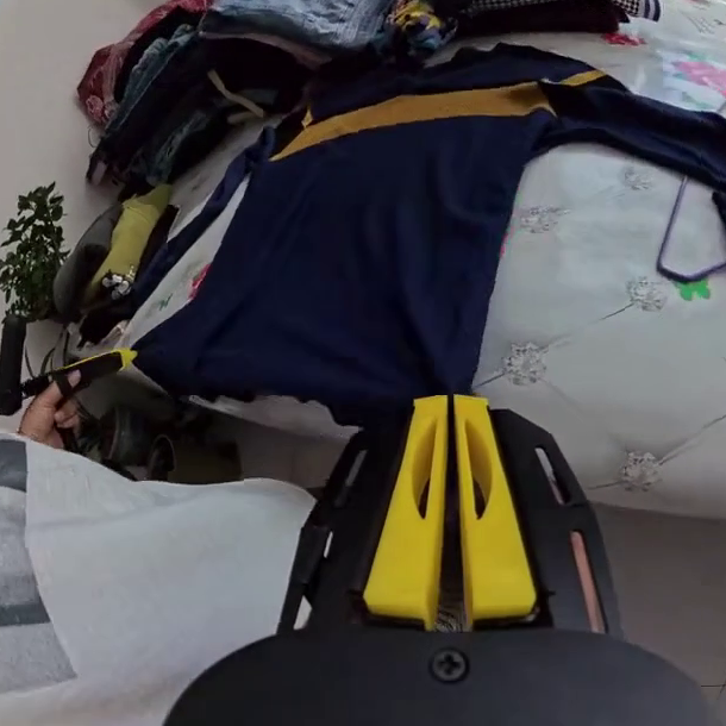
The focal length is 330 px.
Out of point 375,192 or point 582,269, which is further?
point 375,192

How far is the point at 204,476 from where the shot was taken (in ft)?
4.925

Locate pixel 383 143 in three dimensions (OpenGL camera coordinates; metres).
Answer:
(0.016, 0.321, -0.438)

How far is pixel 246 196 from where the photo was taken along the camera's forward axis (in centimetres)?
58.9

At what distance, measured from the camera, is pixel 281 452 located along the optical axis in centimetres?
158.8

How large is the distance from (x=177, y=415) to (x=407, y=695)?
1996 mm

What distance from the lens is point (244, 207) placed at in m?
0.586

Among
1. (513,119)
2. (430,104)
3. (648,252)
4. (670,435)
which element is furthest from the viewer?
(430,104)

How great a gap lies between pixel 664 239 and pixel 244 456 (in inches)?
72.68

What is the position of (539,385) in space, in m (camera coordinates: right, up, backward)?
(0.140, -0.015, -0.240)

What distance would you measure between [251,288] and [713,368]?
528 mm

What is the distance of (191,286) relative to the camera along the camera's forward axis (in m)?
0.624

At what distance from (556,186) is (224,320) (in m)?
0.443

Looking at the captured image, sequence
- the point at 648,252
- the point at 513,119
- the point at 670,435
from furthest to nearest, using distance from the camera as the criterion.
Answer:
the point at 513,119 → the point at 648,252 → the point at 670,435

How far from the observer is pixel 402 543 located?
0.066 m

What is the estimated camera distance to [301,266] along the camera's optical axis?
424 millimetres

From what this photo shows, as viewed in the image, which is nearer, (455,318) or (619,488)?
(619,488)

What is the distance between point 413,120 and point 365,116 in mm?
114

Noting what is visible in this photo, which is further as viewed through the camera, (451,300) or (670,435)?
(451,300)

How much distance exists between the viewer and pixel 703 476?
0.509 feet

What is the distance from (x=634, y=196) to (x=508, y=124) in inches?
7.52

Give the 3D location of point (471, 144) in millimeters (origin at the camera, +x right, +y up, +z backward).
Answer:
(119, 275, -354)

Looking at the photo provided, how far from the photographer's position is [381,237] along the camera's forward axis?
36.1 centimetres
